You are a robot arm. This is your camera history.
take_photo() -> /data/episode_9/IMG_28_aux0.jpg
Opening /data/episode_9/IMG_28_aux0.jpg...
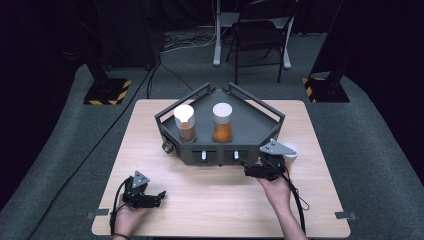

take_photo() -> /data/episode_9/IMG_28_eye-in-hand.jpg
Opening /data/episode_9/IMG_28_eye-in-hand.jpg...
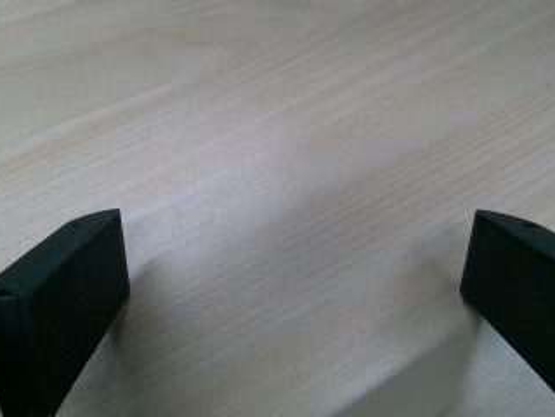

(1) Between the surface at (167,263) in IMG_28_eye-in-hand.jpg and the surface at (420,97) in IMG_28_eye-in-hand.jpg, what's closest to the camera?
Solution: I'd say the surface at (167,263) in IMG_28_eye-in-hand.jpg.
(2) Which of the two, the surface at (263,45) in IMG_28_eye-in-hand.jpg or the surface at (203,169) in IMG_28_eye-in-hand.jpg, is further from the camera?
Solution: The surface at (263,45) in IMG_28_eye-in-hand.jpg is farther.
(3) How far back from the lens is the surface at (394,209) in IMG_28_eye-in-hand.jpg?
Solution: Approximately 123 mm.
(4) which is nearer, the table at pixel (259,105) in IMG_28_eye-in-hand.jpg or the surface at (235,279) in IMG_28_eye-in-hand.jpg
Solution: Pretty sure it's the surface at (235,279) in IMG_28_eye-in-hand.jpg.
